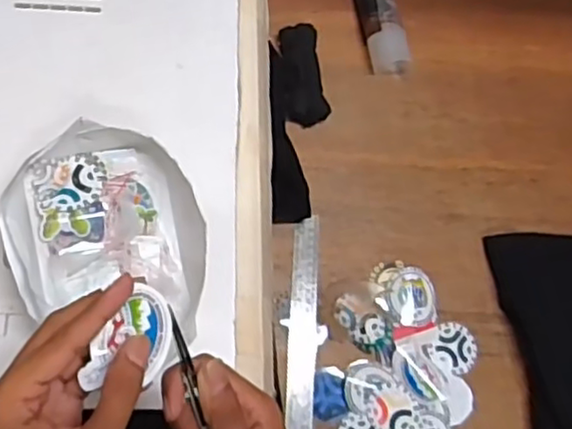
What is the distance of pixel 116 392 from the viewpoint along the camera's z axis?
0.351 m

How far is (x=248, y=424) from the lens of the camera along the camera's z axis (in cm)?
39.4

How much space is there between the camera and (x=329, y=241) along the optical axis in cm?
76.9

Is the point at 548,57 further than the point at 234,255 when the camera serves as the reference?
Yes

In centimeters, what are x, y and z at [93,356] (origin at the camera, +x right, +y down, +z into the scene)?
(-11.1, 8.1, 37.1)

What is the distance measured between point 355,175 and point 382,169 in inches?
1.36

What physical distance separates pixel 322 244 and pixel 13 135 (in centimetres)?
37.0

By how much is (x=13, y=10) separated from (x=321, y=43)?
39.5 cm

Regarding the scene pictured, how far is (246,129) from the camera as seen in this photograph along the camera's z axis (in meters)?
0.600

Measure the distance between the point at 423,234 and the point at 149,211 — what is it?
37.5cm

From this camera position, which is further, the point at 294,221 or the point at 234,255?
the point at 294,221

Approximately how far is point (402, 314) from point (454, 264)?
9.4cm

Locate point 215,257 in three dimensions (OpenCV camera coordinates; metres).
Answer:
(-0.062, 0.036, 0.559)

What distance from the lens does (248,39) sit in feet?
2.038

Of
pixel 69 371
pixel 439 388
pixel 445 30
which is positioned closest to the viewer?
pixel 69 371

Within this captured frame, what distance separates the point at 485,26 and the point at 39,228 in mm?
656

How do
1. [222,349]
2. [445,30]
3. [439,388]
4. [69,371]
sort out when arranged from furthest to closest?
[445,30] > [439,388] > [222,349] > [69,371]

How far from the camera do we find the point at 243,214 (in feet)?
1.913

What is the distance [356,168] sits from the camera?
799 mm

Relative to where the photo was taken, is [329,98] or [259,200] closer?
[259,200]

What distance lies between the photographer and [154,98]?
583 millimetres

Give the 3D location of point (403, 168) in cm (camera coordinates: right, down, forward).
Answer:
(14.0, -5.8, 81.7)

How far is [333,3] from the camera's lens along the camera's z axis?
2.823 ft
